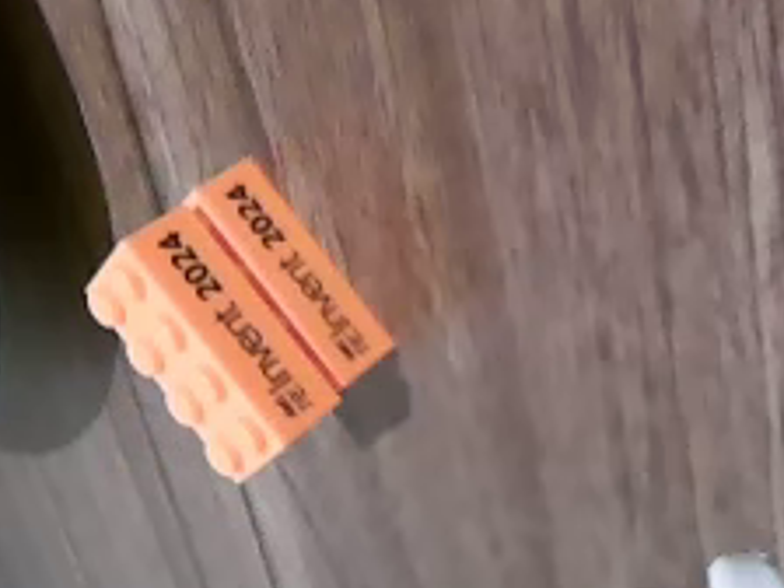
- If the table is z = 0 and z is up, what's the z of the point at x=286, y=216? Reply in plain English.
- Its height is 0.0 centimeters.
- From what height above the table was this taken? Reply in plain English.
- The camera is at 9.8 centimeters.
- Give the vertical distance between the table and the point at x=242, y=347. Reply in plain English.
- It's 2.0 centimeters up.
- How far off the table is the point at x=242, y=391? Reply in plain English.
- Its height is 2.4 centimeters.
